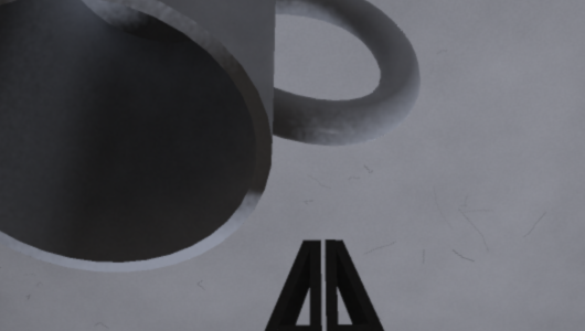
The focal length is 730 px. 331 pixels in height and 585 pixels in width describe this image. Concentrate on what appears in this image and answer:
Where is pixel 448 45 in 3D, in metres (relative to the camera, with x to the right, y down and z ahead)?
(0.052, -0.040, 0.241)

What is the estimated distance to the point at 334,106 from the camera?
154mm

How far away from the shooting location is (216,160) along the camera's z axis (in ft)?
0.574

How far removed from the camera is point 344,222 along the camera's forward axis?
29.0 cm

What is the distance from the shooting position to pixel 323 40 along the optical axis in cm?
24.0

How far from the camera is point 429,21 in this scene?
236mm

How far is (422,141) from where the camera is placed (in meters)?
0.266

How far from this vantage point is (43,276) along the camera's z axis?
1.009ft

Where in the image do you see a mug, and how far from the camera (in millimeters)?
[124,89], 210 millimeters

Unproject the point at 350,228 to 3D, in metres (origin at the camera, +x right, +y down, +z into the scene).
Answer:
(0.023, 0.026, 0.293)

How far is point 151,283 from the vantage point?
1.019 ft
